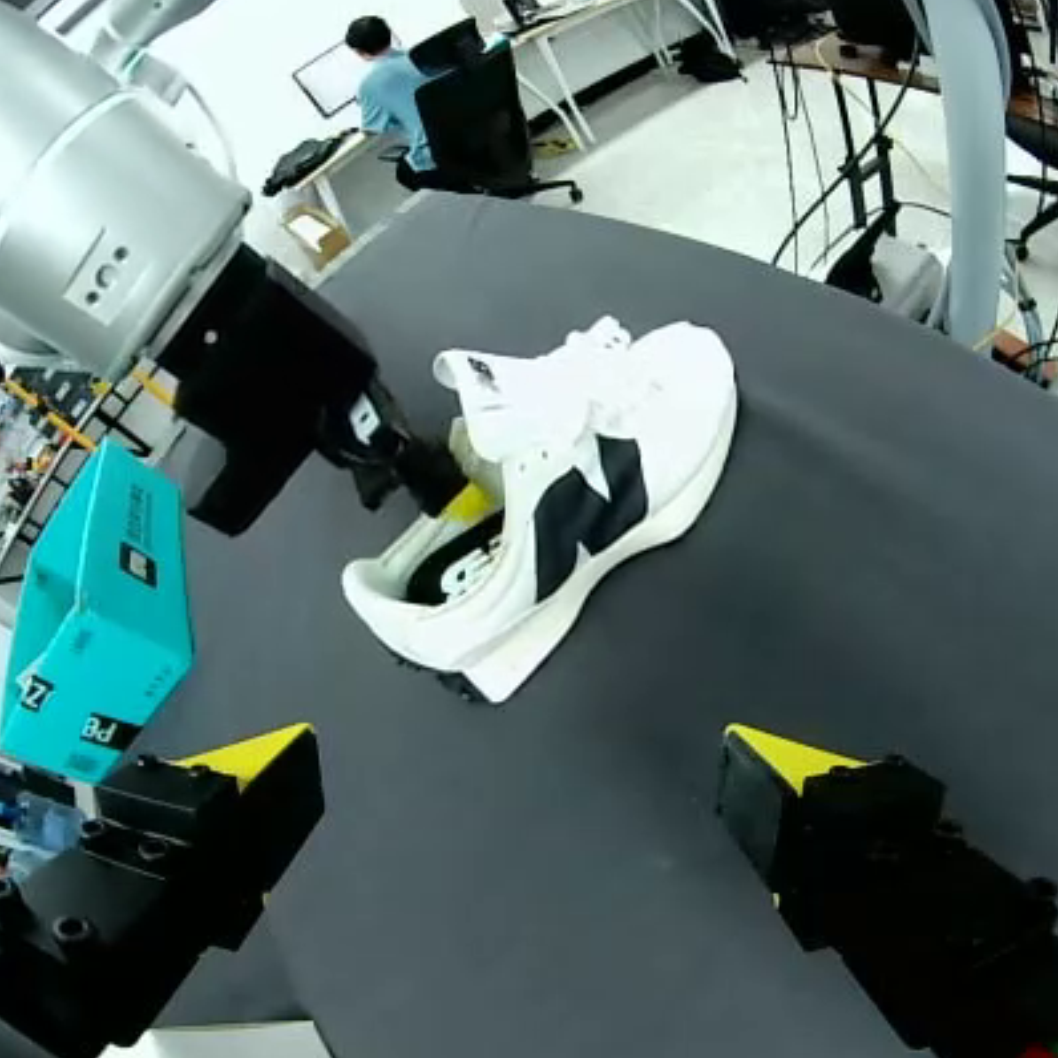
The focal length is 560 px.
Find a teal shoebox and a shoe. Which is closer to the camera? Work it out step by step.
Teal shoebox: pixel (105, 644), depth ≈ 45.1 cm
Shoe: pixel (594, 442), depth ≈ 31.2 cm
Comparison: 31.2 < 45.1
Closer to the camera: shoe
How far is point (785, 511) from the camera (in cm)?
31.5
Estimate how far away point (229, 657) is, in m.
0.502
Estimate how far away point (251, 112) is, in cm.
214.9
